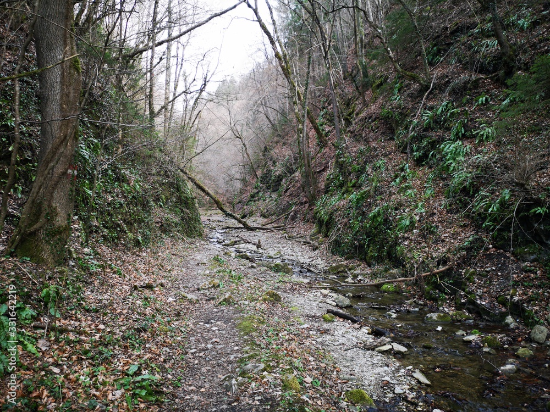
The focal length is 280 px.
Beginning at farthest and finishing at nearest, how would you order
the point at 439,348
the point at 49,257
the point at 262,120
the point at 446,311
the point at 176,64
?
the point at 262,120 > the point at 176,64 > the point at 446,311 > the point at 439,348 > the point at 49,257

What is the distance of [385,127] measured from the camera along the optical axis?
516 inches

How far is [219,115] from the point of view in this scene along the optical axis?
2898 centimetres

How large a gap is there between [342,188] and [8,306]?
1270cm

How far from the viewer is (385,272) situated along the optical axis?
341 inches

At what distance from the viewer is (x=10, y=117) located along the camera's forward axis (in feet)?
17.1

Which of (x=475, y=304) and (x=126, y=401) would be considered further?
(x=475, y=304)

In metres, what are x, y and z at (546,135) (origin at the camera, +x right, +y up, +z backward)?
(6.03, 1.57, -6.14)

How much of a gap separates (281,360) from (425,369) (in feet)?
8.23

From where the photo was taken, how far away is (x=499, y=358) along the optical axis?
4695 mm

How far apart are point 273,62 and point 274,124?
5.53 meters

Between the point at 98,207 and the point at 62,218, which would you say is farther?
the point at 98,207

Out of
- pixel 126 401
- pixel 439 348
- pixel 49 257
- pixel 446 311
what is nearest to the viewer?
pixel 126 401

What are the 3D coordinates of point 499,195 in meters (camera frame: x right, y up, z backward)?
(5.43, 0.25, -6.68)

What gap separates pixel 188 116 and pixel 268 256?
39.0ft

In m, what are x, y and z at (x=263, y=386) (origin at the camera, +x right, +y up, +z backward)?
(-0.16, -2.41, -3.69)

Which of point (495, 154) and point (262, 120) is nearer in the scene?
point (495, 154)

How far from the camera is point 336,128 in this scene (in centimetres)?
1522

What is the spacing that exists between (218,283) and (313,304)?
102 inches

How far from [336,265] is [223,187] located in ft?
99.2

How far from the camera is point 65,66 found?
4664mm

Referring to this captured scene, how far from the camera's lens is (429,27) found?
40.0ft

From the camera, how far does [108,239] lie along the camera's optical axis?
7.08 metres
